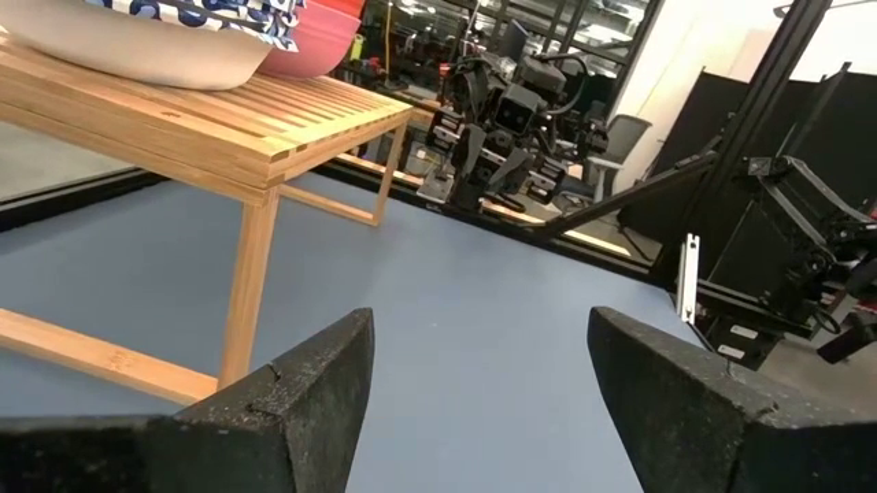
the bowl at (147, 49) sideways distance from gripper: 16.2 cm left.
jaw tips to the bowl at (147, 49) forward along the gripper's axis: 15.0 cm.
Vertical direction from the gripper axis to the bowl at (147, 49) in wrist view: Up.
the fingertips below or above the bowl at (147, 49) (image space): Below.
